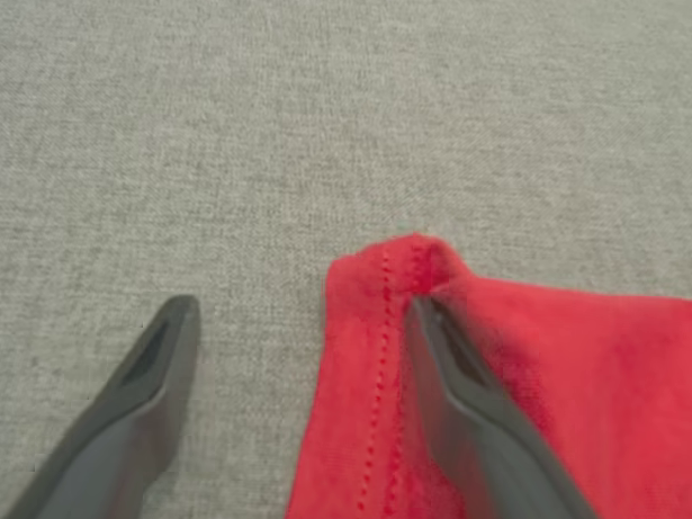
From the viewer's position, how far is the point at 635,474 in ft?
0.335

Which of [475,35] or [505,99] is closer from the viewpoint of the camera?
[505,99]

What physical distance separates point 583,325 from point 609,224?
0.122ft

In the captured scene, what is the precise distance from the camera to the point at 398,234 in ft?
0.427

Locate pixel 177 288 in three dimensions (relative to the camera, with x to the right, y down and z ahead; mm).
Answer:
(-35, 6, 112)

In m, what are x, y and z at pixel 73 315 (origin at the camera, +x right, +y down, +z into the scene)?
(-0.054, 0.011, 0.104)

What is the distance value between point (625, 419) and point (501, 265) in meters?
0.040

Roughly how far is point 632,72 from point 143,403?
18.9cm

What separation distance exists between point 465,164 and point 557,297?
0.144 feet

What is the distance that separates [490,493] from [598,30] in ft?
0.631

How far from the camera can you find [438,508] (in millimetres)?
92

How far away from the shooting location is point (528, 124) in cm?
16.4

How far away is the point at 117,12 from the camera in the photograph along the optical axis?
17.0cm

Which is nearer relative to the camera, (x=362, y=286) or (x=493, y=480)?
(x=493, y=480)

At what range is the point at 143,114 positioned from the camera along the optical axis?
0.141 metres

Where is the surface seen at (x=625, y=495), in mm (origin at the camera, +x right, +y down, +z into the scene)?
(49, 42, 99)

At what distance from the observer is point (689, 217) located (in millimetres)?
150

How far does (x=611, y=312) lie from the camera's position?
0.408 feet

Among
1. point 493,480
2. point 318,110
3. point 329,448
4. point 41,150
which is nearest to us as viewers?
point 493,480

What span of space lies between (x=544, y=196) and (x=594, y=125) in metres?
0.039

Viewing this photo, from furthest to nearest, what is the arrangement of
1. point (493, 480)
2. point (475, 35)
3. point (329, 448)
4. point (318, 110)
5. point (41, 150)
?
point (475, 35) → point (318, 110) → point (41, 150) → point (329, 448) → point (493, 480)

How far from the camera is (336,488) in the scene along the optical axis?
93 mm
